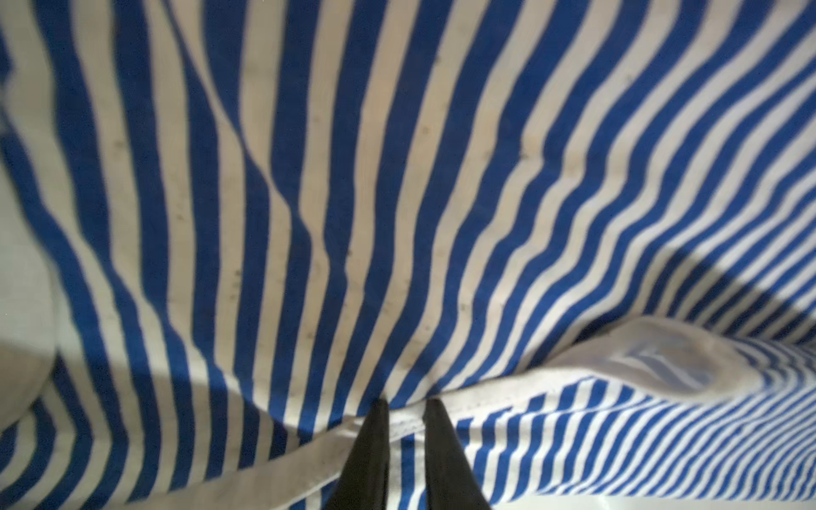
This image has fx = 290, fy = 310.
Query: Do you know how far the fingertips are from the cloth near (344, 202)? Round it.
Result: I estimate 7 centimetres.
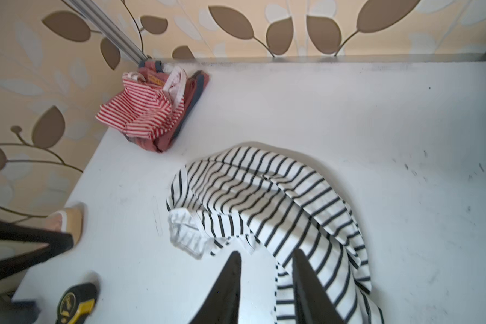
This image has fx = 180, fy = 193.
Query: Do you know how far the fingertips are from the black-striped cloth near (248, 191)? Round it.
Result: I estimate 27 centimetres.
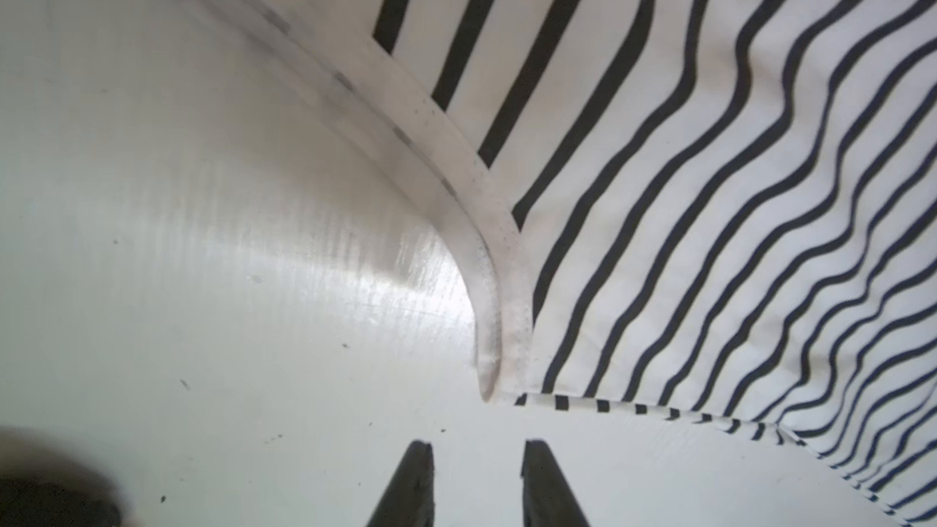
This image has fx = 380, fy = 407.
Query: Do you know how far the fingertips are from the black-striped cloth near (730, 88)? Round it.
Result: I estimate 12 centimetres.
